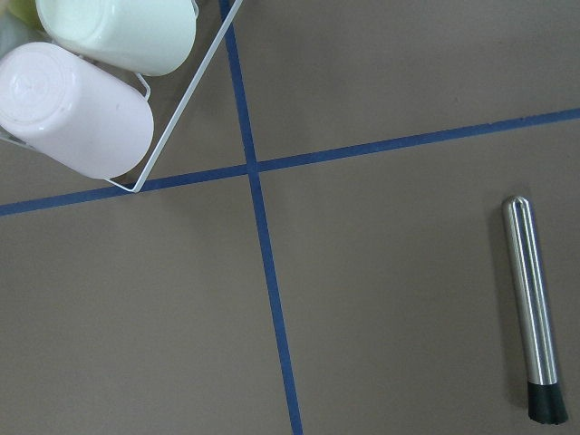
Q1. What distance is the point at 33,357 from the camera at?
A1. Roughly 39.7 cm

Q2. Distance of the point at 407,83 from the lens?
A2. Roughly 40.9 cm

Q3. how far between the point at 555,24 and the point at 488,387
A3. Roughly 36.2 cm

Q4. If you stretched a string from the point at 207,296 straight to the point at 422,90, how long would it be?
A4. Roughly 28.7 cm

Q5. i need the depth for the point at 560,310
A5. Roughly 40.7 cm

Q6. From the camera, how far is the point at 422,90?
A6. Roughly 41.0 cm

